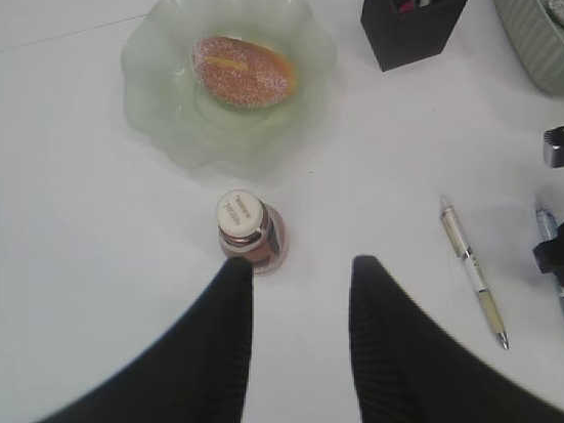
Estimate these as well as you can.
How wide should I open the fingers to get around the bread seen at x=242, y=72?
Roughly 6.4 cm
